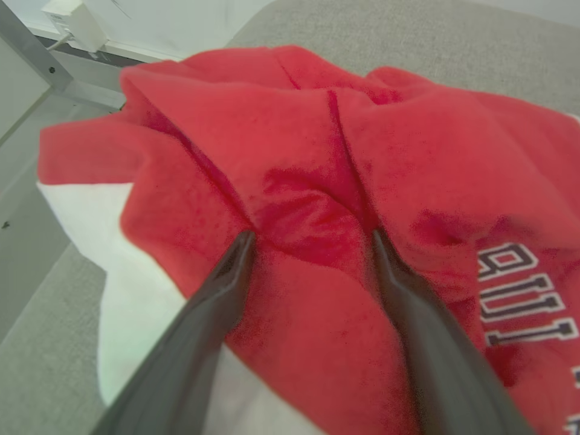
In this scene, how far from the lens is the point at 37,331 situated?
0.129 metres

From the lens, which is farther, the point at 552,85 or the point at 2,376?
the point at 552,85

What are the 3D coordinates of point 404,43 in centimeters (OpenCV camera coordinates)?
(7.2, -10.9, 17.9)

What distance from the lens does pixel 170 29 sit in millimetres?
502

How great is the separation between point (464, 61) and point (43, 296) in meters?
0.251

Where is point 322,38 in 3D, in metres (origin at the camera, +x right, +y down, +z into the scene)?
(0.022, -0.118, 0.194)

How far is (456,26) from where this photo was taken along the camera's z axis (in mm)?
184

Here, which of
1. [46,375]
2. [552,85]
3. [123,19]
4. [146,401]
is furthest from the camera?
[123,19]

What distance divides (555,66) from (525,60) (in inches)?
0.66

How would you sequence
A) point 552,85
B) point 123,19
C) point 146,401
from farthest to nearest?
point 123,19, point 552,85, point 146,401

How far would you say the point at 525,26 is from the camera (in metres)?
0.180

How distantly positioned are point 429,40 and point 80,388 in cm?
25.5

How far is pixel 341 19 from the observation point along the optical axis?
0.673 ft

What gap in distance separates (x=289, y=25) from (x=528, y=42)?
157 mm

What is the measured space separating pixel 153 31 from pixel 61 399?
58.4 cm

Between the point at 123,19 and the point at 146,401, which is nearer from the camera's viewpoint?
the point at 146,401

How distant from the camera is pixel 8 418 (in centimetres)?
11.5

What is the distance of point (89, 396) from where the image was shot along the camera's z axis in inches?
4.38

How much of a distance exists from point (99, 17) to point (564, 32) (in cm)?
69.1

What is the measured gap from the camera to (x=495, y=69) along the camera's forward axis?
155 millimetres

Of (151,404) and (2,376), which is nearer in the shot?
(151,404)

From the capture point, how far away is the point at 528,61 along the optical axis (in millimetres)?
157

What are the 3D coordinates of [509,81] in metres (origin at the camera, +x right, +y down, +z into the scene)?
(0.119, -0.074, 0.149)
